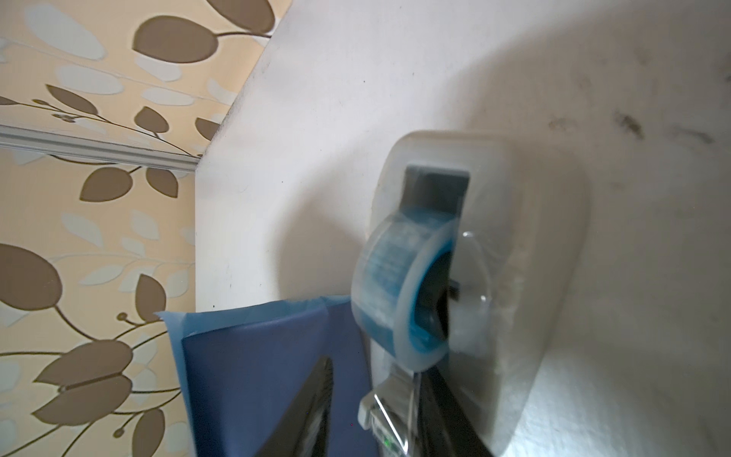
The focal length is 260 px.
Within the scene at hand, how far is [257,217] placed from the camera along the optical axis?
31.8cm

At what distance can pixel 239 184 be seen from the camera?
1.230 ft

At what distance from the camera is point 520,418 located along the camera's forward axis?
10.3cm

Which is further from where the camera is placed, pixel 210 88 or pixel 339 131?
pixel 210 88

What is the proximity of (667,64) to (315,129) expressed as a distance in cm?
20.3

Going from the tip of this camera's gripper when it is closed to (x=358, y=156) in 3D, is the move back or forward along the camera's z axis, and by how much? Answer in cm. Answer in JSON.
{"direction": "forward", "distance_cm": 8.4}

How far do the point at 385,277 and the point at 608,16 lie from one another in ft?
0.369

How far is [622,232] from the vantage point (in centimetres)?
8.4

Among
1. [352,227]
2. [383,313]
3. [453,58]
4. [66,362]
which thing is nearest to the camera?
[383,313]

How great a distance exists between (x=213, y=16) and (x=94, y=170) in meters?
0.552

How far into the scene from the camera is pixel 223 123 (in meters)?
0.478

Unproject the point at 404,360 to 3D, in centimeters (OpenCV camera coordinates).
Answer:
(1.0, 3.7, 7.4)

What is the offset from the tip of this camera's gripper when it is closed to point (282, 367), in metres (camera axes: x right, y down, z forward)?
(-0.047, 0.019, 0.038)

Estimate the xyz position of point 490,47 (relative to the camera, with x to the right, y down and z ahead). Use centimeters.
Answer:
(5.4, -7.4, 11.5)

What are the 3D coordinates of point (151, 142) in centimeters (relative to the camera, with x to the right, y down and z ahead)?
(-51.3, -17.7, 59.9)

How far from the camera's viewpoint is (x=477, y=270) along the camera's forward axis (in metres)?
0.066

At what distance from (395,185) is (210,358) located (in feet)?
0.398

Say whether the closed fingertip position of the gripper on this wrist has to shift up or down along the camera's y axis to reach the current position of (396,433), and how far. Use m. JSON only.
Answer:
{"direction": "down", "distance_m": 0.023}

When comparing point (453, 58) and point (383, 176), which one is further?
point (453, 58)

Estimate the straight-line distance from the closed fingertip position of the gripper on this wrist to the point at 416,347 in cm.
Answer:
2.9

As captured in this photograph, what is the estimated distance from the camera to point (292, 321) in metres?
0.142

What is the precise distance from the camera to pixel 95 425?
1.800 feet

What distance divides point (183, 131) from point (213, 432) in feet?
2.022

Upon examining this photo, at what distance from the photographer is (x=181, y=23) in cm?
31.1

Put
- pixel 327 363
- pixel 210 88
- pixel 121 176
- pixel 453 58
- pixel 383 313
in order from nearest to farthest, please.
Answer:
1. pixel 383 313
2. pixel 327 363
3. pixel 453 58
4. pixel 210 88
5. pixel 121 176

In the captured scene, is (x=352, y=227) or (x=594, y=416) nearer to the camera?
(x=594, y=416)

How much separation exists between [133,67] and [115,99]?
12.1cm
